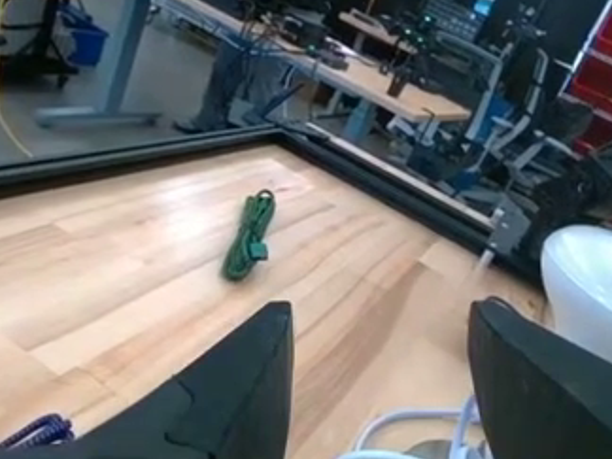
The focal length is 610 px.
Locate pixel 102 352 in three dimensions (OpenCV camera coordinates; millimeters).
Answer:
(-114, 69, 349)

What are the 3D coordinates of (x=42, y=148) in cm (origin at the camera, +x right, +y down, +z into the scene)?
(-113.0, -34.9, 266.2)

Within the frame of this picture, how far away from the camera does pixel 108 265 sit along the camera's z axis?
0.428m

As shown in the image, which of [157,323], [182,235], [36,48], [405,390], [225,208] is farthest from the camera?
[36,48]

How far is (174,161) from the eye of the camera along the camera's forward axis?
2.117ft

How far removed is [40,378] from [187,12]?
97.40 inches

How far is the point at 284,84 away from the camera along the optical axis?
2.483m

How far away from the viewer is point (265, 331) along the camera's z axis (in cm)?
9.2

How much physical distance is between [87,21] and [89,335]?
366.5cm

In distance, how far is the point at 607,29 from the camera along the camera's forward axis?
443.0 centimetres

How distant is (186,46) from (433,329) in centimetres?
474.5

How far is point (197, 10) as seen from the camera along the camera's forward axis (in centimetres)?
241.4

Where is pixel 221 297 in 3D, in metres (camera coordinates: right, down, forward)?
(-0.061, 0.049, 0.447)

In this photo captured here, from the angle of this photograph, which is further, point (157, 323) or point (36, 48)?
point (36, 48)

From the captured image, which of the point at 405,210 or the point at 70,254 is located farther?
the point at 405,210

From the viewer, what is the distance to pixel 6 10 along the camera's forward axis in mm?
2956

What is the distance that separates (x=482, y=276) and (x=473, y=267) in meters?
0.019

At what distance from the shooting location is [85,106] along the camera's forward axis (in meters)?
3.295

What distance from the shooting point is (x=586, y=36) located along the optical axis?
448.7cm

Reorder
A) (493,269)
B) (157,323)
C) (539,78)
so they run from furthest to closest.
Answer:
(539,78) > (493,269) > (157,323)

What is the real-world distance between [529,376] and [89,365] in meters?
0.300

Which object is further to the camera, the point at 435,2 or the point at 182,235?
the point at 435,2

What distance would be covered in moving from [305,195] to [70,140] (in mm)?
2425
